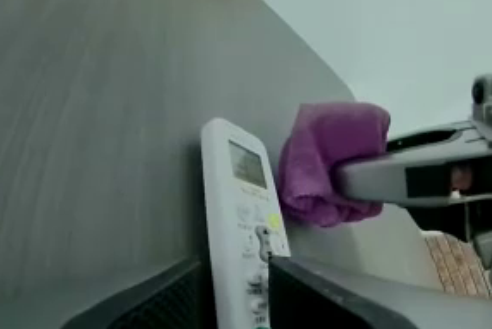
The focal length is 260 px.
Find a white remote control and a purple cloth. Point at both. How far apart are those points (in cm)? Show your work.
White remote control: pixel (241, 197), depth ~ 13.1 cm
Purple cloth: pixel (332, 133), depth ~ 17.2 cm
Difference across the image ~ 7.3 cm
Depth difference = 17.2 - 13.1 = 4.1 cm
Distance = sqrt(difference across the image**2 + depth difference**2) = sqrt(7.3**2 + 4.1**2) = 8.4 cm
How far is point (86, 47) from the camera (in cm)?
13.0
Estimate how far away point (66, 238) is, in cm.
7.8
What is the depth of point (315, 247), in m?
0.185
